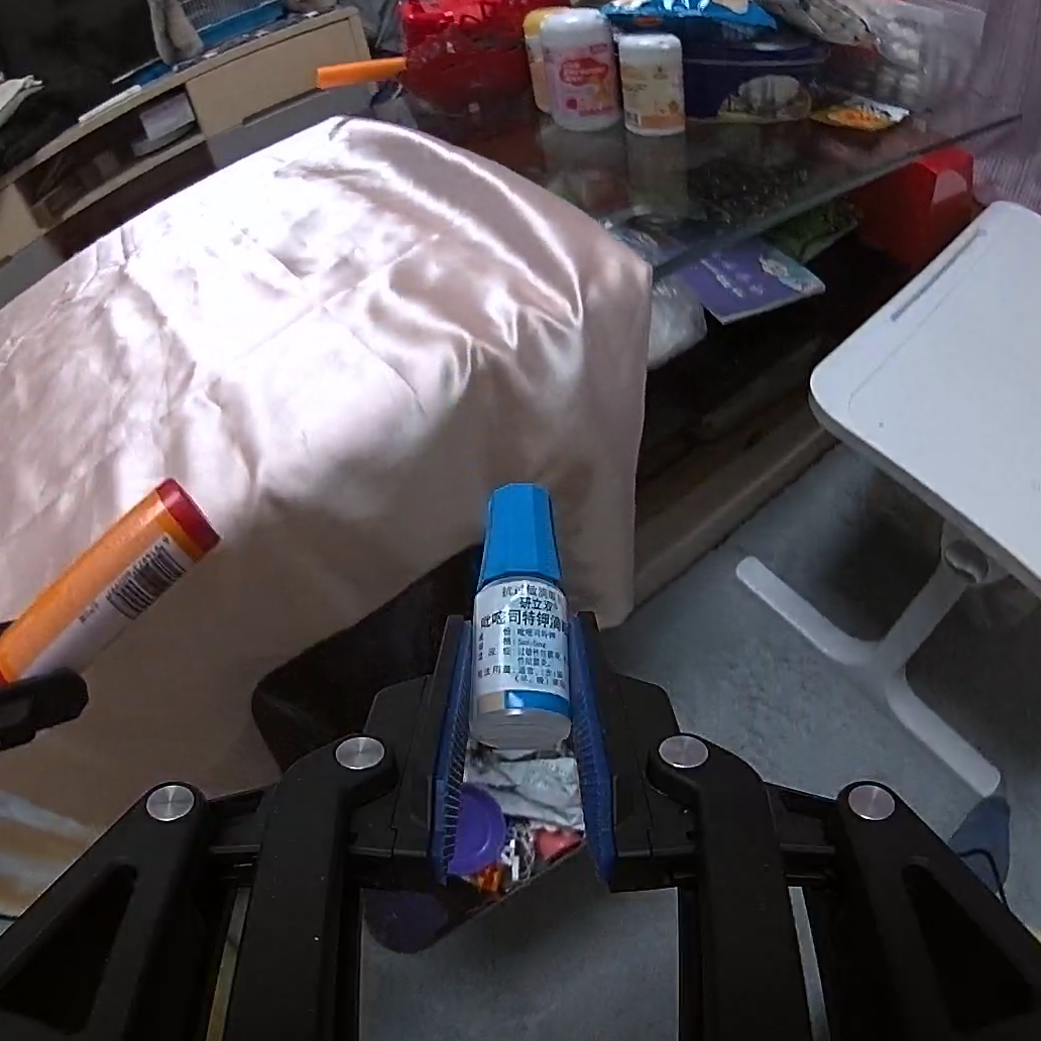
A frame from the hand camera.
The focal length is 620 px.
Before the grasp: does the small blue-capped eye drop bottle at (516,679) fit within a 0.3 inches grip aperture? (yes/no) No
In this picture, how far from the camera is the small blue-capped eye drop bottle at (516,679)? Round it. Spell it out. Four inches
